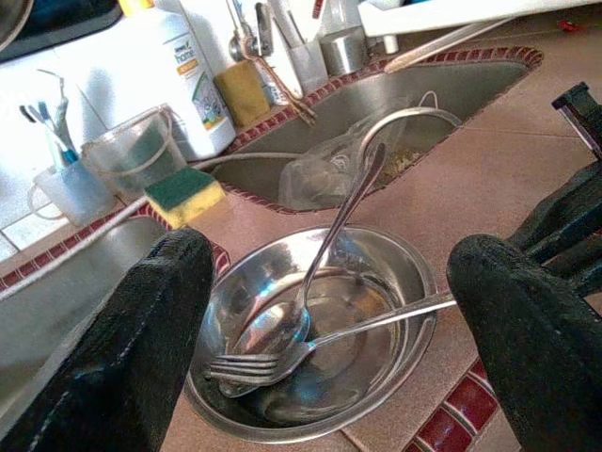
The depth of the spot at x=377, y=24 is 642 mm.
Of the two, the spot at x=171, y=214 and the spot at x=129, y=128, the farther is the spot at x=129, y=128.
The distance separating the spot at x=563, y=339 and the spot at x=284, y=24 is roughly 669 mm.
